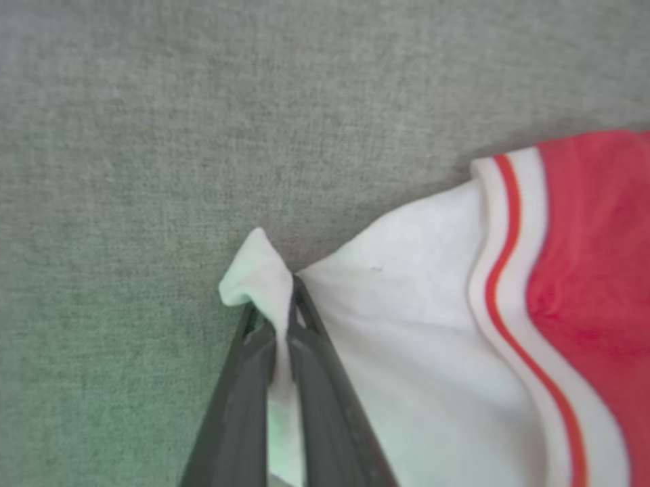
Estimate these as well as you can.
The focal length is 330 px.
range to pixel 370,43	0.081 m
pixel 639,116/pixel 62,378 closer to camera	pixel 62,378
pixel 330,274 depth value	0.088 m
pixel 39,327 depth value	0.078 m
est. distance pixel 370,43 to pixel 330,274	0.059 m
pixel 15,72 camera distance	0.064 m
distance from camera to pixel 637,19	0.098 m
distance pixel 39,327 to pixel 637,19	0.188 m
